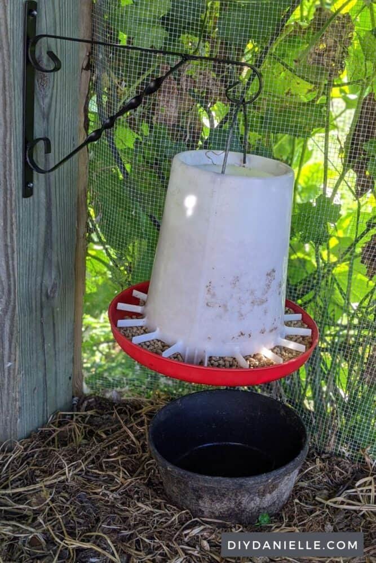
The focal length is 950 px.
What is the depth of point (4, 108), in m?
1.379
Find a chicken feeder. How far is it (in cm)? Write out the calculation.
Location: (219, 272)
Endpoints: (202, 381), (238, 153)
Span in the image = √((238 - 202)² + (381 - 153)²) = 231 px
Physical span ≈ 32.1 cm
Depth = focal length × physical span / span in the image = 950 × 32.1 / 231 = 132.0 cm
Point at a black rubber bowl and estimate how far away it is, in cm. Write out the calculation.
Location: (228, 453)
Endpoints: (149, 444), (302, 462)
Span in the image = √((302 - 149)² + (462 - 444)²) = 154 px
Physical span ≈ 25.2 cm
Depth = focal length × physical span / span in the image = 950 × 25.2 / 154 = 155.5 cm
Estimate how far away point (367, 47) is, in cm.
146.7
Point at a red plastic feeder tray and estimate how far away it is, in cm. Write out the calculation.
Location: (204, 371)
Endpoints: (115, 337), (302, 364)
Span in the image = √((302 - 115)² + (364 - 337)²) = 189 px
Physical span ≈ 25.6 cm
Depth = focal length × physical span / span in the image = 950 × 25.6 / 189 = 128.7 cm
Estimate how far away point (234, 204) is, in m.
1.270
